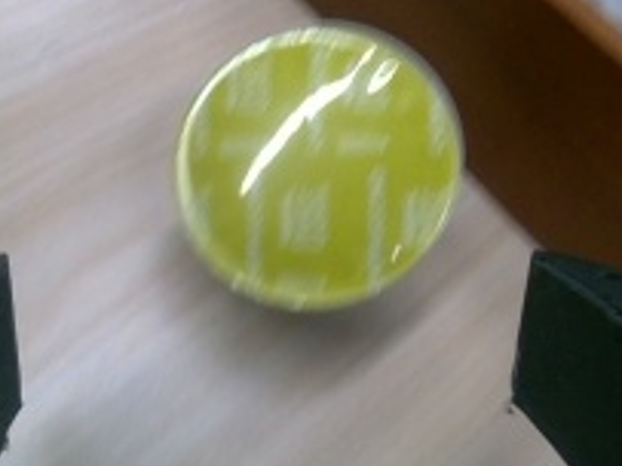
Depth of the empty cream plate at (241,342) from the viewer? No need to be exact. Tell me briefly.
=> I can't spot any empty cream plate.
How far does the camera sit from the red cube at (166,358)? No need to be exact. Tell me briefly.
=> I can't answer that: there isn't a red cube in the photo.
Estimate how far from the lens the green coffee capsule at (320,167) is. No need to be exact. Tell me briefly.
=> From the lens, the green coffee capsule at (320,167) is about 130mm away.
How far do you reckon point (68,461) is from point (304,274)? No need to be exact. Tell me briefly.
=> Measured in 3D, the distance from point (68,461) to point (304,274) is 62mm.
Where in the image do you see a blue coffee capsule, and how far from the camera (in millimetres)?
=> This photo doesn't show any blue coffee capsule.
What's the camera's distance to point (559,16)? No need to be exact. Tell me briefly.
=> Looking through the camera, point (559,16) is about 137mm away.
